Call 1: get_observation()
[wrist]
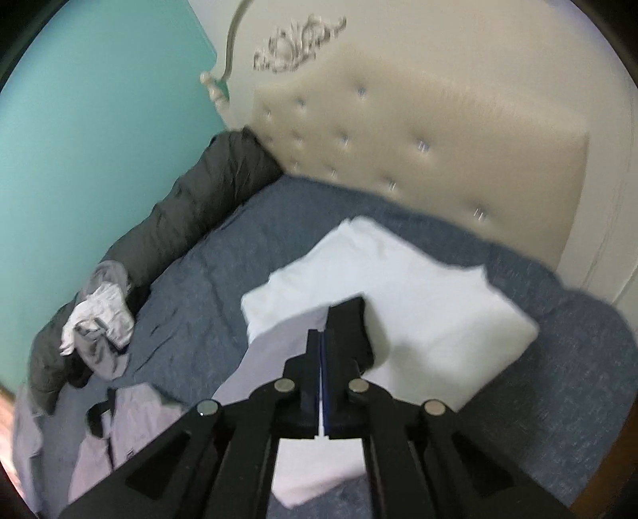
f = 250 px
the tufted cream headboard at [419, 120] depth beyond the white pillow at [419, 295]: 6.8 cm
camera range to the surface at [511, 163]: 20.1 cm
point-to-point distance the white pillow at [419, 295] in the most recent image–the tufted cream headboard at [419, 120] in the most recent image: 24.2 cm
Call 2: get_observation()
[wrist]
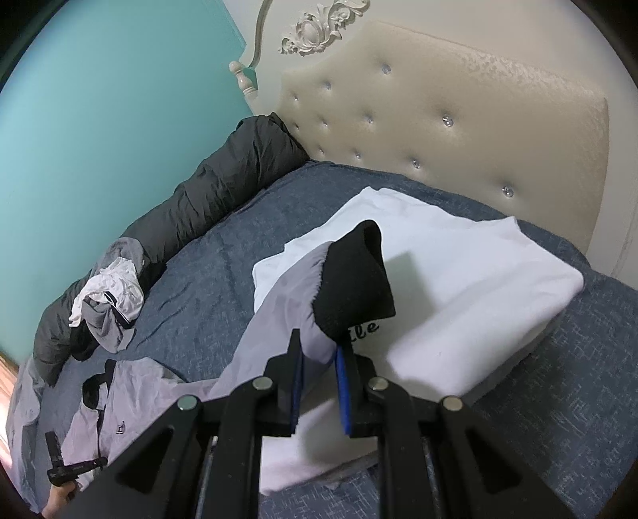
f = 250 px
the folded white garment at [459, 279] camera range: 13.9 cm
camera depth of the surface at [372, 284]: 10.2 cm
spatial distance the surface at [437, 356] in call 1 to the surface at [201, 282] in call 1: 61.1 cm
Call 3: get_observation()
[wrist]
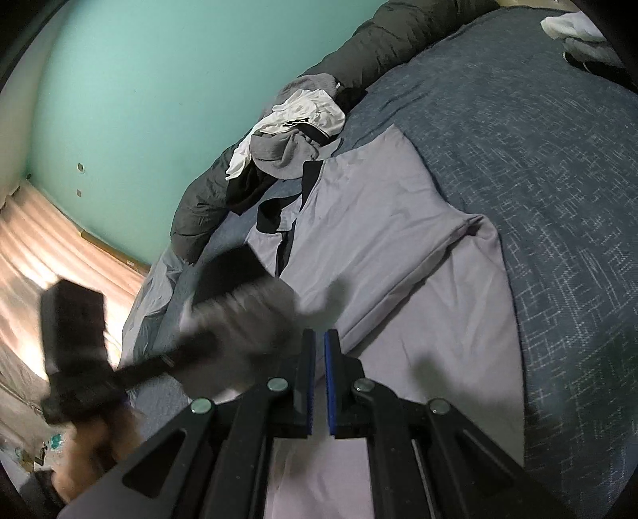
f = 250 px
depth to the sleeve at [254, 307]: 16.2 cm
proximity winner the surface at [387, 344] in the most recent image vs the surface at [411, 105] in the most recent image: the surface at [387, 344] in the most recent image
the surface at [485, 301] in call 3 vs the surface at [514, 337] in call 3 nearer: the surface at [514, 337] in call 3
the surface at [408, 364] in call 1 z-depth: 16.2 cm
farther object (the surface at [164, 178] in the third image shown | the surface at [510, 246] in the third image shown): the surface at [164, 178] in the third image shown
